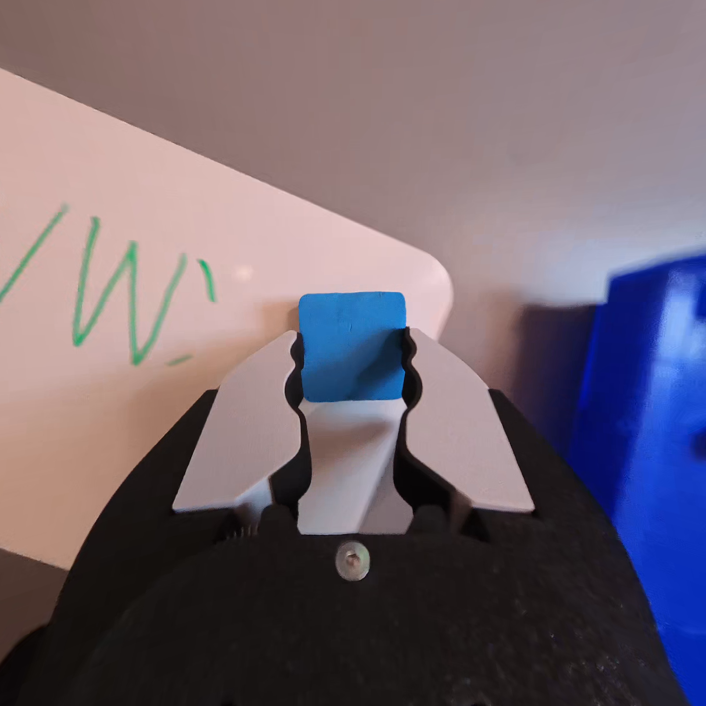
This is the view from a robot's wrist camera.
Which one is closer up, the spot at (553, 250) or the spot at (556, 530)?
The spot at (556, 530).
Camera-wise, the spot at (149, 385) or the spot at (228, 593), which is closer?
The spot at (228, 593).
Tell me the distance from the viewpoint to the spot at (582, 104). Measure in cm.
Around 15.2 cm.
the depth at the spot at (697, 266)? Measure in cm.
Around 10.6 cm.
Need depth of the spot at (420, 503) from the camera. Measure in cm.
Around 7.3 cm.
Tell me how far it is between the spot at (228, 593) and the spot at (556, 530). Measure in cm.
Around 6.0 cm.
